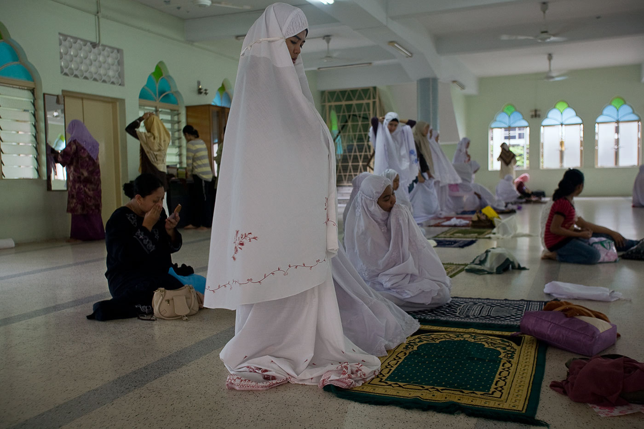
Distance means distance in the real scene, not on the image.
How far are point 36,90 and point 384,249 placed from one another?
213 inches

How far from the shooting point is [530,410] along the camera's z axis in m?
1.90

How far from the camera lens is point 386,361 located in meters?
2.45

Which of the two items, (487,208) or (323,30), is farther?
(323,30)

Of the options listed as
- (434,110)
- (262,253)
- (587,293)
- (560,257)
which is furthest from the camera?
(434,110)

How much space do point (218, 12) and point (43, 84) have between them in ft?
9.57

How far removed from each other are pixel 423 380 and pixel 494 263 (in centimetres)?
246

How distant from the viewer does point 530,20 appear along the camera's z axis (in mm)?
10039

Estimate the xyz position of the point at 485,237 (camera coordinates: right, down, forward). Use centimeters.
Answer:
(194, 28, 656)

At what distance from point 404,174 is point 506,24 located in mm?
4395

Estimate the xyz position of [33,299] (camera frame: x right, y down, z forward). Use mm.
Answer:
(-1981, 584, 3783)

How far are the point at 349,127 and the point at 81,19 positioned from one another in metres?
8.18

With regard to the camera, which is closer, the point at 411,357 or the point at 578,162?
the point at 411,357

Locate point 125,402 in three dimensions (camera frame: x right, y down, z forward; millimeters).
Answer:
(-746, 711, 2090)

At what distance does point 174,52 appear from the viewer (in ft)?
28.9

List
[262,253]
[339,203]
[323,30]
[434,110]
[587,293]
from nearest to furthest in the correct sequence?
[262,253] < [587,293] < [323,30] < [434,110] < [339,203]

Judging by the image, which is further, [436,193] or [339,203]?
[339,203]

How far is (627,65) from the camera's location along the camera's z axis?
14992 mm

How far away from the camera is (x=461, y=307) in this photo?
3.34 m

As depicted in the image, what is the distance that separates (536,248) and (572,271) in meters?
1.33

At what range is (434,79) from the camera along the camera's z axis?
11.7m

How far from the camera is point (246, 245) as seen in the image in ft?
6.92

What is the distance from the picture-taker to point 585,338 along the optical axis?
2.41 metres
